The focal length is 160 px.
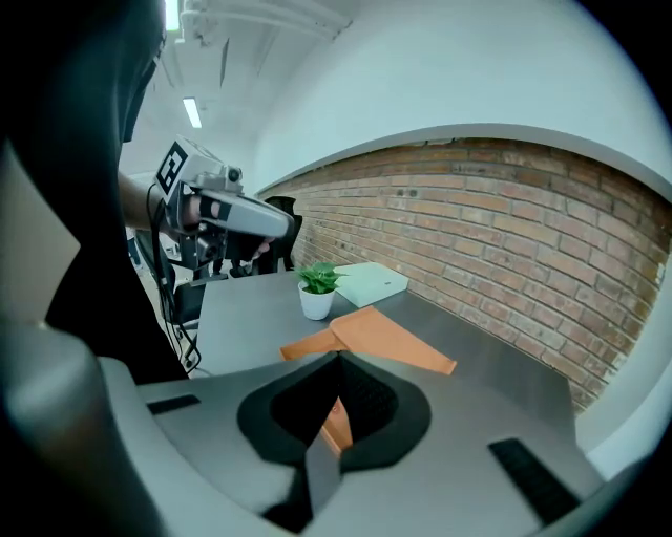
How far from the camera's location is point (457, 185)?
0.483m

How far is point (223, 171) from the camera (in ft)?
0.531

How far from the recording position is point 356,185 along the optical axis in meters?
0.930

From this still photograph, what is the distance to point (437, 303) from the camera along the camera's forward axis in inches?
24.36

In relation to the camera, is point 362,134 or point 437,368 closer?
point 437,368

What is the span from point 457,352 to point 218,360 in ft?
2.061

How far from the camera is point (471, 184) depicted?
438mm

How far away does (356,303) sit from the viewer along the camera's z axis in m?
0.570

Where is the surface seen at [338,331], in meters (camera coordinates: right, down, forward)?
(0.004, 0.131, 0.336)

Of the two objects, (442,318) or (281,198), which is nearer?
(442,318)

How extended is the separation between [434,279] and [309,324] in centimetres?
54.7

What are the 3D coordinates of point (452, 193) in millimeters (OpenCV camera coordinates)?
(457, -314, 507)

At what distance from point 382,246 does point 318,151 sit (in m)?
0.853

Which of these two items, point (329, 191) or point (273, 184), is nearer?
point (329, 191)

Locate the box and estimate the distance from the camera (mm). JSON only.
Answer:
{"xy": [386, 342], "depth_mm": 316}

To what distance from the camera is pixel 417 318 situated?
52.5cm

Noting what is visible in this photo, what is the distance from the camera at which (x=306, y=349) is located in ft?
1.080

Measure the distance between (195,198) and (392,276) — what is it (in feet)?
2.378
